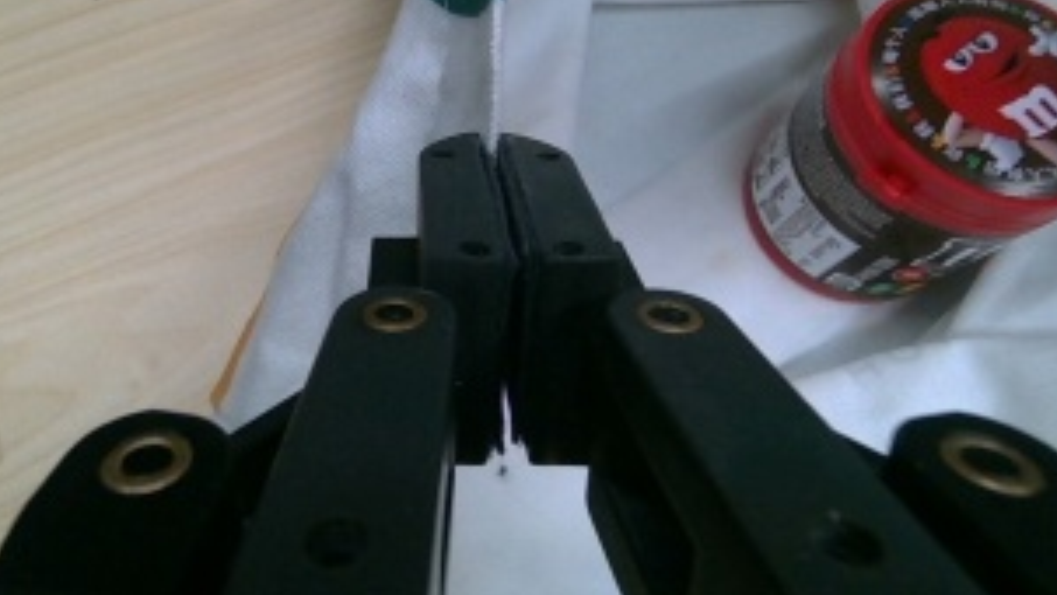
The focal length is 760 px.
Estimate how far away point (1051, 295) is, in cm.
20.7
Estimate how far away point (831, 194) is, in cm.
20.0
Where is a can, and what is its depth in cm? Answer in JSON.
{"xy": [953, 138], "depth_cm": 17.4}
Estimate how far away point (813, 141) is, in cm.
20.2
